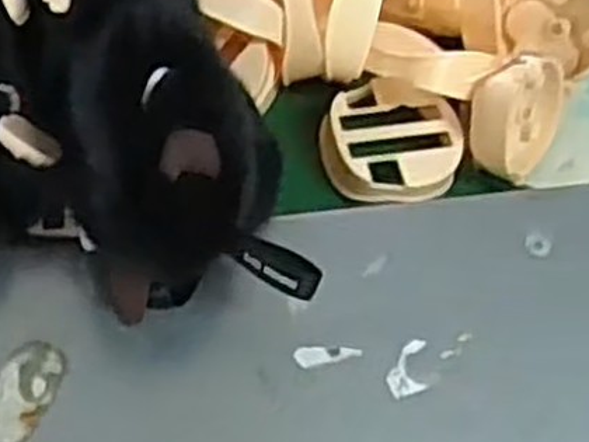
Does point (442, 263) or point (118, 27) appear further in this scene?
point (442, 263)

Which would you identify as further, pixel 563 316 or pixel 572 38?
pixel 572 38

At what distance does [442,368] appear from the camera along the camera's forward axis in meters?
0.379

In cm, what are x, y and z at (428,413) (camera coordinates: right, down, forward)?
(4.5, 6.7, 37.0)

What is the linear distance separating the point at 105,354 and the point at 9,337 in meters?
0.036

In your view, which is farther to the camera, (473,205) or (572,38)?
(572,38)

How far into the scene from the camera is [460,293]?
0.395 meters

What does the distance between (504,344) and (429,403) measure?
0.122 ft

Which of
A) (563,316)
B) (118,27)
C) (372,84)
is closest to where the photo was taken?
(118,27)

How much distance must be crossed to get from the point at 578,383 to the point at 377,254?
0.082 meters

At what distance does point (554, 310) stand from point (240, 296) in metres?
0.115

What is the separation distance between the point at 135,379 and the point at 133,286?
1.28 inches

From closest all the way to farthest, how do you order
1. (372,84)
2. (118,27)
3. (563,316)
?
1. (118,27)
2. (563,316)
3. (372,84)

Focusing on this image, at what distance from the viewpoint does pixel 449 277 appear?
39.7cm

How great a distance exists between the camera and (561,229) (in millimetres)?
414

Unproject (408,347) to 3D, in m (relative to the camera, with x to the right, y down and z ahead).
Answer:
(0.040, 0.045, 0.381)

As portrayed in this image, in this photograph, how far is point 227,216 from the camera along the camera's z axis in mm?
345

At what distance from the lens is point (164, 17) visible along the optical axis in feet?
1.110

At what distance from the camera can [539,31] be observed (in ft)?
1.513

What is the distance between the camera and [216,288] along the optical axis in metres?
0.380

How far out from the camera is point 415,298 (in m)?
0.391

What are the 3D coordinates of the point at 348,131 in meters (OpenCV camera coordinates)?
(0.021, -0.037, 0.432)

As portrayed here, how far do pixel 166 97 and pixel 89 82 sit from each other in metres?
0.026
